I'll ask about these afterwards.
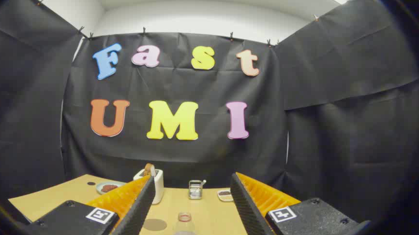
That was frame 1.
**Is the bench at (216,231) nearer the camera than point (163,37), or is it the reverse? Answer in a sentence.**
The bench at (216,231) sits closer.

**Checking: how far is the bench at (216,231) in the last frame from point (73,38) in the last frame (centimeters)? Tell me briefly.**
198.3 centimeters or so.

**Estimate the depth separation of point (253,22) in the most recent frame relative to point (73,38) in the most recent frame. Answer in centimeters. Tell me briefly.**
About 95.0 centimeters further away.

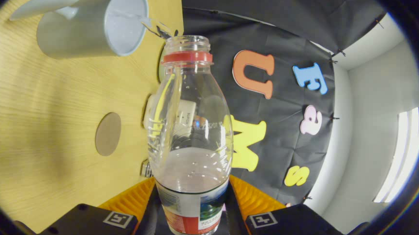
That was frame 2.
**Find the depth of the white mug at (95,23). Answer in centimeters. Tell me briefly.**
Approximately 7.0 centimeters.

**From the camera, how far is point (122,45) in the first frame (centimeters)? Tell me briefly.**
Estimated at 115.0 centimeters.

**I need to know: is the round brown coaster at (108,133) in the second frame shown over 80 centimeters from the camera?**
No.

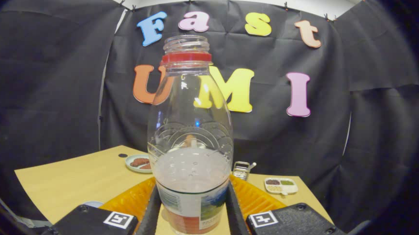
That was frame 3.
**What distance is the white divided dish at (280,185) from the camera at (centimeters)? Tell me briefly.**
About 58.0 centimeters.

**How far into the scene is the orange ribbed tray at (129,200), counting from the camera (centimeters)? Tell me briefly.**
Looks like 8.8 centimeters.

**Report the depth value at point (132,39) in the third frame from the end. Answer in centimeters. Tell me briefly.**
117.7 centimeters from the camera.

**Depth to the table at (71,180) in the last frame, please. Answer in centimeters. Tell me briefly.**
About 40.3 centimeters.

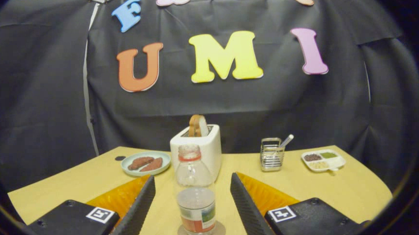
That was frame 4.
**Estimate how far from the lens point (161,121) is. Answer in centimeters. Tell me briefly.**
Close to 76.3 centimeters.

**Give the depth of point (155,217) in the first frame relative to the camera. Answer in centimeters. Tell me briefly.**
Estimated at 49.2 centimeters.

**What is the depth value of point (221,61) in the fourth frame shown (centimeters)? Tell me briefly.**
About 69.0 centimeters from the camera.

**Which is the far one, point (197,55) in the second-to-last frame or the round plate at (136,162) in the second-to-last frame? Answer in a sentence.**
I think the round plate at (136,162) in the second-to-last frame.

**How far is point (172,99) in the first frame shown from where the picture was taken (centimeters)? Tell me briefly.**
Estimated at 107.9 centimeters.

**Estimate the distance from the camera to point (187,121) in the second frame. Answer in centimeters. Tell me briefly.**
8.8 centimeters.

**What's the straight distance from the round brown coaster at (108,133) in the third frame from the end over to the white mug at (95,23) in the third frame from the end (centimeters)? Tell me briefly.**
Approximately 33.4 centimeters.

